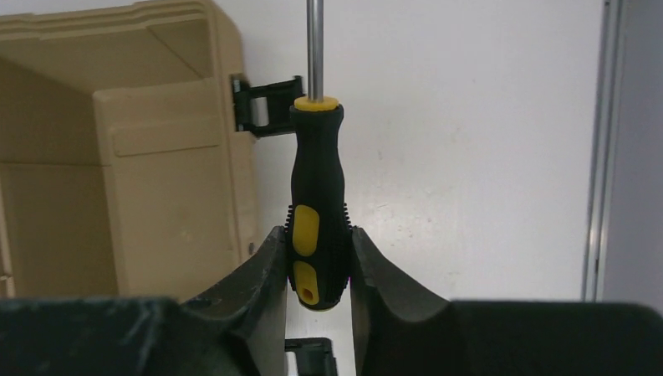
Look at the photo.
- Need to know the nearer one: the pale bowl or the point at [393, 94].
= Not in view.
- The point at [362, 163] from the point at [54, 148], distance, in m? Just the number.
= 0.356
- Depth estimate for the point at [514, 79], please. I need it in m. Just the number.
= 0.491
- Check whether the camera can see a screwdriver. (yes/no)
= Yes.
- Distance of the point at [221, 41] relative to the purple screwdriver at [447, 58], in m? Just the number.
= Purple screwdriver not visible.
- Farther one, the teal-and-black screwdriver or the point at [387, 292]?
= Teal-and-black screwdriver not found.
